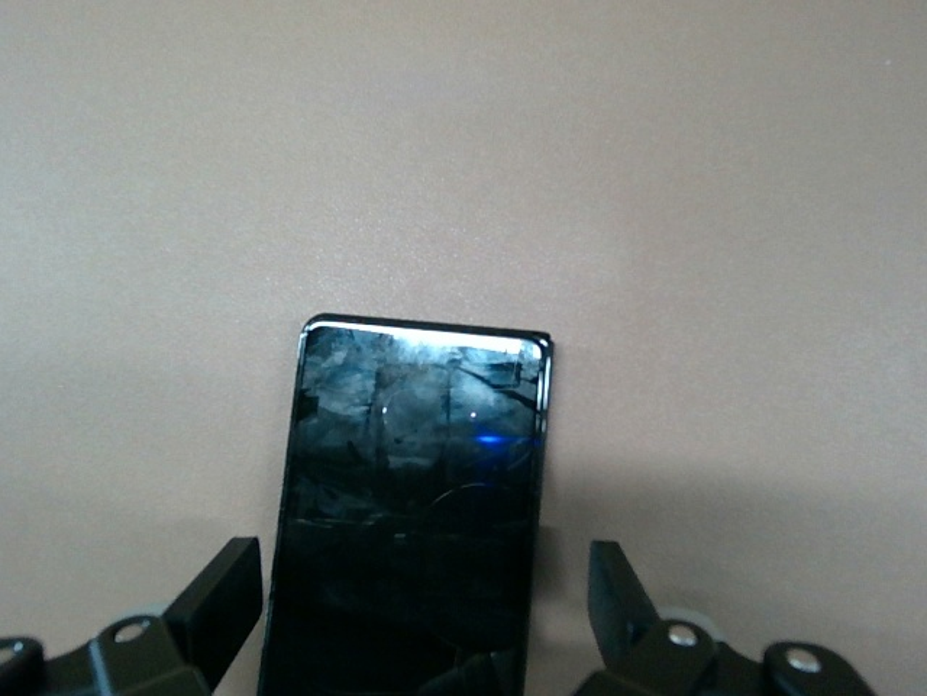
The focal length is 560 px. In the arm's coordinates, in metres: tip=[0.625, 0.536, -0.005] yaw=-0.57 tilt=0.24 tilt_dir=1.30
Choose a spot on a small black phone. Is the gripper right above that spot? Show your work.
Small black phone: at (407, 529)
Going straight down, the gripper lands at: (430, 554)
Gap right in the picture ≈ -0.005 m
Gap up in the picture ≈ 0.009 m
Picture right, in the arm's axes = (cos(yaw), sin(yaw)) = (cos(-0.57), sin(-0.57)) = (0.842, -0.540)
Picture up, in the arm's axes = (-sin(yaw), cos(yaw)) = (0.540, 0.842)
Move = gap right × picture right + gap up × picture up = -0.005 × (0.842, -0.540) + 0.009 × (0.540, 0.842) = (0.001, 0.010) m
New position = tip + move = (0.625, 0.536) + (0.001, 0.010) = (0.626, 0.546) m
Length of the move = √(0.001² + 0.010²) = 0.010 m
Lined up (within 0.02 m)? 0.010 < 0.02, so yes
